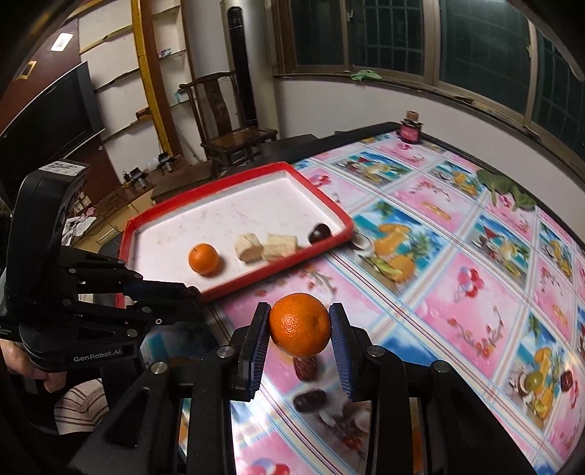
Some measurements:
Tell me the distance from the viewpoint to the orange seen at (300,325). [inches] 4.0
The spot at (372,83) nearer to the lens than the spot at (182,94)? Yes
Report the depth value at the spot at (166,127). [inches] 57.4
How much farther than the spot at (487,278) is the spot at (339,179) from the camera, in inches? 6.6
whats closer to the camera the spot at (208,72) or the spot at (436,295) spot at (436,295)
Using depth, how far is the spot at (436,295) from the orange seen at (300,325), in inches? 7.6
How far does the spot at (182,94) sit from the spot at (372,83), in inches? 58.4
